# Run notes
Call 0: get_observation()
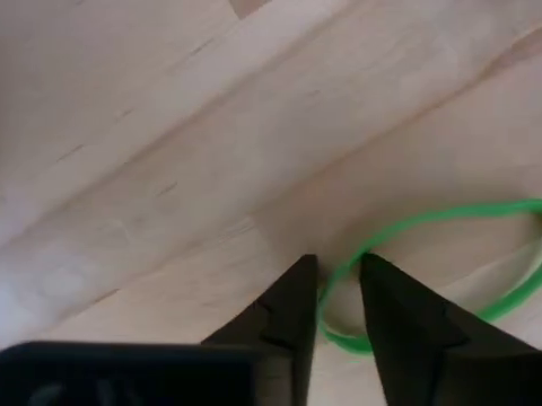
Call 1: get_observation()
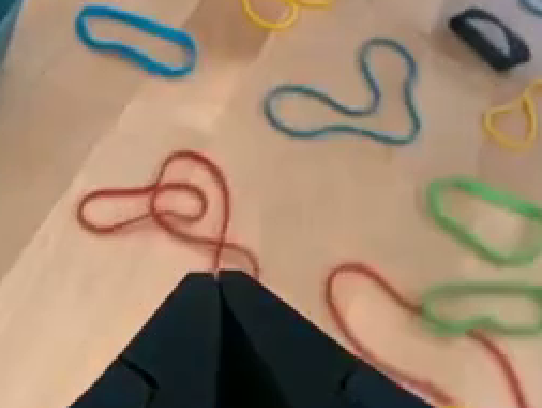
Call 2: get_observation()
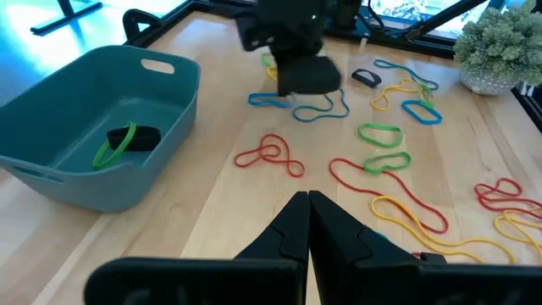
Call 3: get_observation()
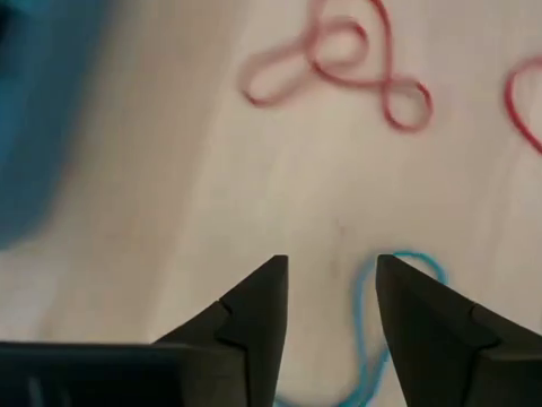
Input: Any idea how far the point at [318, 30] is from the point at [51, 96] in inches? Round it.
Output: 5
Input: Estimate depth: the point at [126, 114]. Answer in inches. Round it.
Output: 7
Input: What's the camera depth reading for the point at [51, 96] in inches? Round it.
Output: 7
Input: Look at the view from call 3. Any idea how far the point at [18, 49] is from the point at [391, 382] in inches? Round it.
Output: 10
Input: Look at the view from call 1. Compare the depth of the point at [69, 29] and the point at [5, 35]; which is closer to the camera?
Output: point at [5, 35]
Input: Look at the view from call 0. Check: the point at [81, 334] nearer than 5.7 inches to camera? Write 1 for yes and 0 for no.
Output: 1
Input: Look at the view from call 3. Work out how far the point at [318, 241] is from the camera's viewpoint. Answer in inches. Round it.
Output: 7
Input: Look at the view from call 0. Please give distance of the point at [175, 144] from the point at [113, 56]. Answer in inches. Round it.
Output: 1
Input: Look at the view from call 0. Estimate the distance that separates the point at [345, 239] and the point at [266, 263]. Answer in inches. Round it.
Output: 1
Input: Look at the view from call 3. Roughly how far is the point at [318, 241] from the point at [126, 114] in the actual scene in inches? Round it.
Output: 4
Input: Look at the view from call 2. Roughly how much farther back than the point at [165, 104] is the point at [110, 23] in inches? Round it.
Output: 82
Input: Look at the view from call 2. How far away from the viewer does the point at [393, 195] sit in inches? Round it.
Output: 13
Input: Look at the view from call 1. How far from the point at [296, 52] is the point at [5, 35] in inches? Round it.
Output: 7
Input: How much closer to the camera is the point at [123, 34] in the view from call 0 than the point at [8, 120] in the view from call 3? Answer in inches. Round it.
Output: 4
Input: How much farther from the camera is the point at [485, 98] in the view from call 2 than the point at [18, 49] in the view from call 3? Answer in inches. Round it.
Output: 13
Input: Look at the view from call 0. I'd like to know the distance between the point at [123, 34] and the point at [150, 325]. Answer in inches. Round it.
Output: 3
